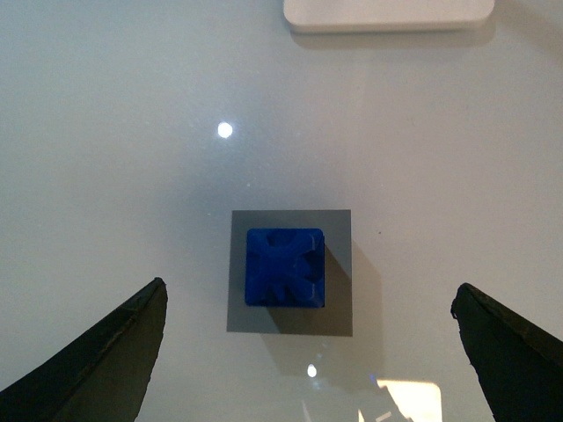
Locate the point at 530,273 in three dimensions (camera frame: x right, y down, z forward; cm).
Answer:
(21.9, 5.2, 30.5)

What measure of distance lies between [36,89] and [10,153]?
0.273 ft

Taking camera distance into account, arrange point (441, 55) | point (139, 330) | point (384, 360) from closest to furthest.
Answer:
point (139, 330)
point (384, 360)
point (441, 55)

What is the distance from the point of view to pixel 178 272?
342mm

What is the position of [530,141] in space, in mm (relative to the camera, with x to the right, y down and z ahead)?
(236, -69, 328)

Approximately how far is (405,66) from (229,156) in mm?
205

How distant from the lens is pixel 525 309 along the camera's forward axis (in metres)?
0.300

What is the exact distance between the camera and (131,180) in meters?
0.371

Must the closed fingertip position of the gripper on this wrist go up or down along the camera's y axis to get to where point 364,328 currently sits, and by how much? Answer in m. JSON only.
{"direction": "down", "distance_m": 0.078}

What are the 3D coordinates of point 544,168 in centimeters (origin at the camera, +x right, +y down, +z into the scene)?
(24.4, -4.4, 32.2)

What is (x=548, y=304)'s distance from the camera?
0.298 m

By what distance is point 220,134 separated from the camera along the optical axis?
14.52 inches

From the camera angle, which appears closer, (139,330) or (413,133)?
(139,330)

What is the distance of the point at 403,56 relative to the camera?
1.187 feet

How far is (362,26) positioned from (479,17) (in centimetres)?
11.1

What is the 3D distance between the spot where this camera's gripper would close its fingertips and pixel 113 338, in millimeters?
51

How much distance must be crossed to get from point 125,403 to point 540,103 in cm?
41.2

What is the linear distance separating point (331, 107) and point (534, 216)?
215mm

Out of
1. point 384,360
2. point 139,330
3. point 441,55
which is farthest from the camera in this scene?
point 441,55

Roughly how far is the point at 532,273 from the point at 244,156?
288 millimetres

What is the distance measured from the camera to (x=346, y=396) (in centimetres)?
30.1

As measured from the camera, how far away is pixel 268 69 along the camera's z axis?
37.8 centimetres

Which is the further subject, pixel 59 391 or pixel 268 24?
pixel 268 24

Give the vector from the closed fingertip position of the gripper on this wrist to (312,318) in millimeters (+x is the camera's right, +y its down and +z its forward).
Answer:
(13, 47, 134)

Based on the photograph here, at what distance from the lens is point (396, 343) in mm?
305

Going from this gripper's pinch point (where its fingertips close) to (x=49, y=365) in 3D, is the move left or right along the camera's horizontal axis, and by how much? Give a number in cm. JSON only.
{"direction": "left", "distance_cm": 5.3}
